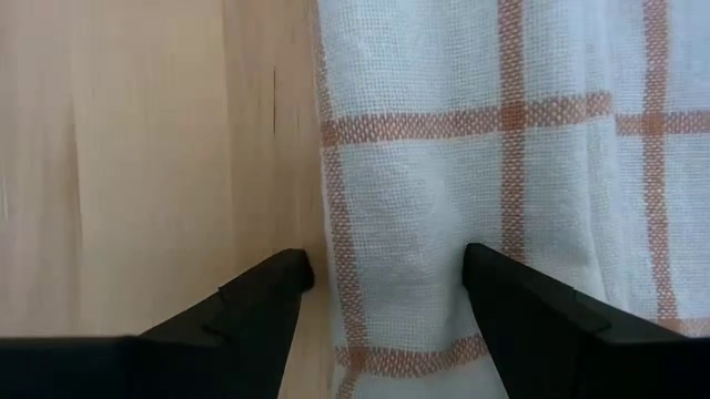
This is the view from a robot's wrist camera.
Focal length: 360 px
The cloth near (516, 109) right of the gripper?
yep

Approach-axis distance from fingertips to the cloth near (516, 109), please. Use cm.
Roughly 0.5cm.

